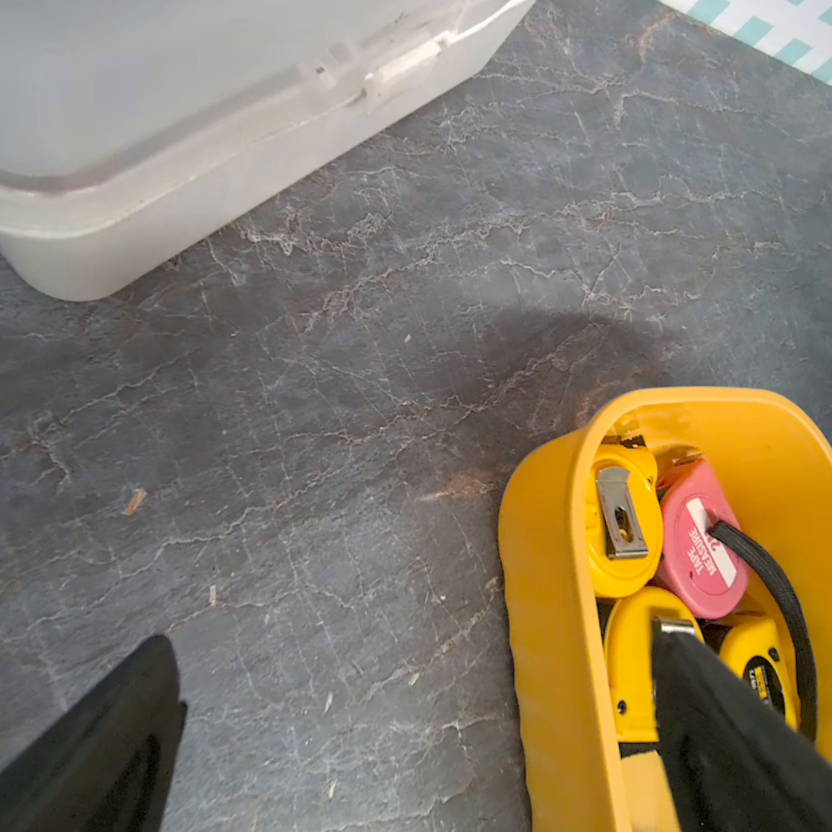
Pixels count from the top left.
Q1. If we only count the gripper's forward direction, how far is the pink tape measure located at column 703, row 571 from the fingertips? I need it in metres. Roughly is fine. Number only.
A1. 0.12

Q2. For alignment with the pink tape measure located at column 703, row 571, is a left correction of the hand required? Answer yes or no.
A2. No.

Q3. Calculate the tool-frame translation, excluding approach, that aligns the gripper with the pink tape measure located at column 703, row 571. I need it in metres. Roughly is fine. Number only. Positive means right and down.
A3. (0.13, 0.10)

